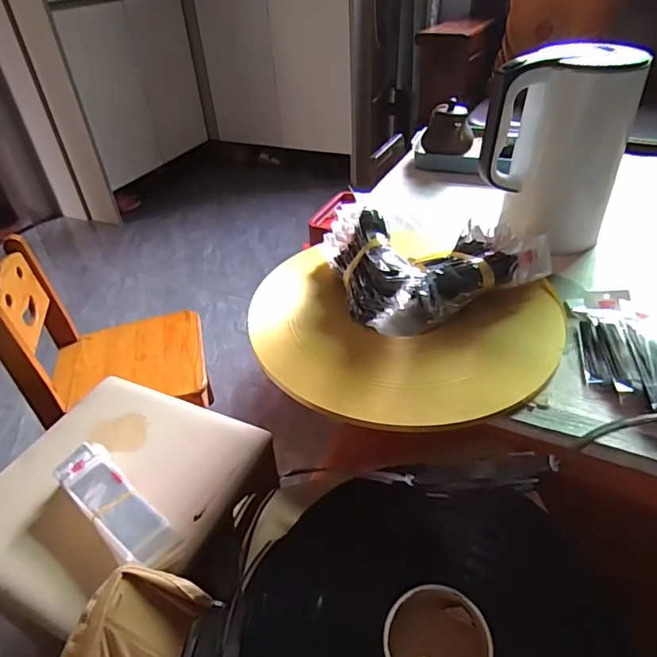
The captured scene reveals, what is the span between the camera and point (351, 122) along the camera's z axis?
7.040ft

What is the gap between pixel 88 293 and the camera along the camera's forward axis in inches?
69.00

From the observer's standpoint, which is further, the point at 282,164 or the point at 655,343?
the point at 282,164

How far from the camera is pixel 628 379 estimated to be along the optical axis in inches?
19.39

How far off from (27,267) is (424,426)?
842 millimetres

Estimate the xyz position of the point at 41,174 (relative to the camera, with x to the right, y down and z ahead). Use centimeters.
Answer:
(-132.3, -70.8, 224.9)

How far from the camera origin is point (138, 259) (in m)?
1.895

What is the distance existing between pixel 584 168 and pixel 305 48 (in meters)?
1.786

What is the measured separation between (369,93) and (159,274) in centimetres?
121.7

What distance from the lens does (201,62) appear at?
2.333 meters

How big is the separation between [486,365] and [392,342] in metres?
0.106

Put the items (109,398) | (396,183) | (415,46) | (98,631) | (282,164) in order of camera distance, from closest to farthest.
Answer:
(98,631) < (109,398) < (396,183) < (415,46) < (282,164)

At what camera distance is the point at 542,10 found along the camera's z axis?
1691 mm

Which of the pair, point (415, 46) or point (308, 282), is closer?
point (308, 282)

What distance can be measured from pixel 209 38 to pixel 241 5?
0.237 meters

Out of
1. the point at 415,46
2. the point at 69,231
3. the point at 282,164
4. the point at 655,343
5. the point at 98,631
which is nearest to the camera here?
the point at 98,631

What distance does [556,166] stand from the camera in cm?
66.6

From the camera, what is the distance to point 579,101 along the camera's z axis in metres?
0.621

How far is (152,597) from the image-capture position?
1.418 ft

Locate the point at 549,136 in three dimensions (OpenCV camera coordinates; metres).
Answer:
(0.296, -0.257, 0.652)

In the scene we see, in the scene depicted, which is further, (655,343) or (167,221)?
(167,221)

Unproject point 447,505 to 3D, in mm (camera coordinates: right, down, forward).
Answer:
(100, 149, 409)

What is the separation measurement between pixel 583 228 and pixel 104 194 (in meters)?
2.018
